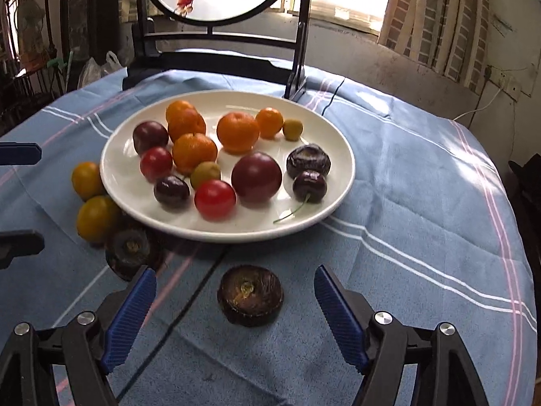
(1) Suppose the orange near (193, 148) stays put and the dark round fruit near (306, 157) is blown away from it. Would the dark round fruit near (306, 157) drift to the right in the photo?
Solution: yes
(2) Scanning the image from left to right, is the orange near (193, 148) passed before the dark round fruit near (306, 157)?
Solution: yes
